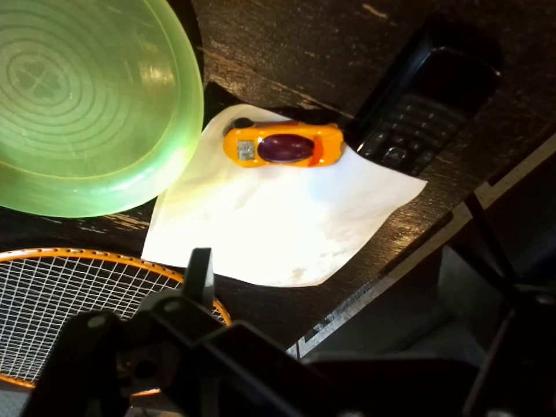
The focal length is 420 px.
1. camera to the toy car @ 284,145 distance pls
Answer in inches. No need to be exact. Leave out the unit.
10
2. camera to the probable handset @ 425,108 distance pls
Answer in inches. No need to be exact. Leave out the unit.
10
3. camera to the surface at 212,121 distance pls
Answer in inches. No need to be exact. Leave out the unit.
10
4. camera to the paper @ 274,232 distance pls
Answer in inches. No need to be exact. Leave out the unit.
13
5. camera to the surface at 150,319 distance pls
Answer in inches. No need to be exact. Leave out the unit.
4
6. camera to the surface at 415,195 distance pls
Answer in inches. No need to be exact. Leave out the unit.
11
